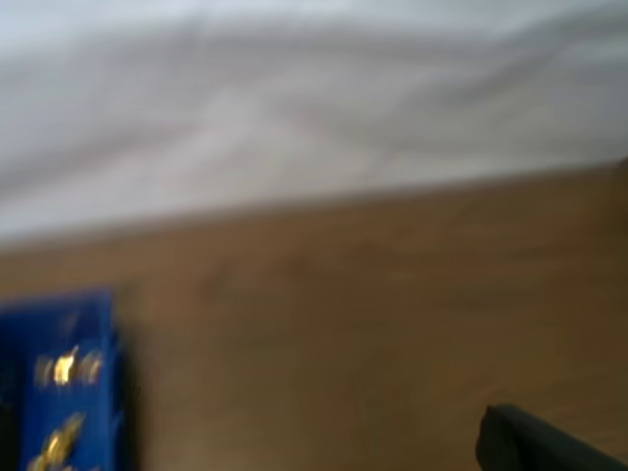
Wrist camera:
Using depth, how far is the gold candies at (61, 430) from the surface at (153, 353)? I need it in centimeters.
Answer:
approx 9.6 centimeters
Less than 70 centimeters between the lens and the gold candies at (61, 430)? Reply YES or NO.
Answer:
YES
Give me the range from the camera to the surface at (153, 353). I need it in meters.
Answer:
I'd estimate 0.424 meters.
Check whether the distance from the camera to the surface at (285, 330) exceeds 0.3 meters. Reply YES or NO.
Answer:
YES
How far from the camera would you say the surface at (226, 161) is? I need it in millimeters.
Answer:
The camera is 462 millimeters from the surface at (226, 161).
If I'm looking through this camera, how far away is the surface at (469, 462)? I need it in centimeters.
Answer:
Approximately 40.7 centimeters.
